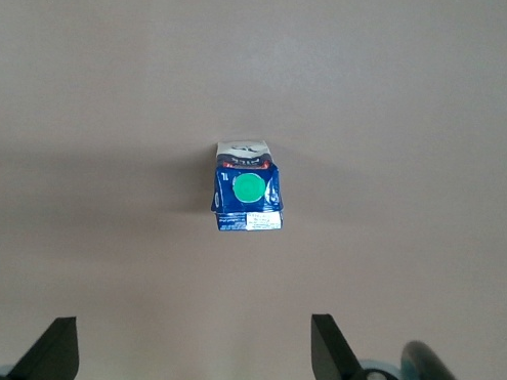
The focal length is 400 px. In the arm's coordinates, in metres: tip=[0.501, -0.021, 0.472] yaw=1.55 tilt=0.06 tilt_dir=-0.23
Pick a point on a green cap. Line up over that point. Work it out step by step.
Green cap: at (249, 185)
Going straight down, the gripper lands at: (214, 163)
Error right in the image ~ 0.043 m
Error up in the image ~ -0.003 m
Image right, in the arm's axes = (cos(yaw), sin(yaw)) = (cos(1.55), sin(1.55)) = (0.021, 1.000)
Image up, in the arm's axes = (-sin(yaw), cos(yaw)) = (-1.000, 0.021)
Move = error right * image right + error up * image up = 0.043 * (0.021, 1.000) + (-0.003) * (-1.000, 0.021) = (0.004, 0.043) m
Goal = tip + move = (0.501, -0.021) + (0.004, 0.043) = (0.505, 0.022) m
Distance to move = sqrt(0.004**2 + 0.043**2) = 0.043 m
Lined up before the move (within 0.02 m)? 0.043 >= 0.02, so no
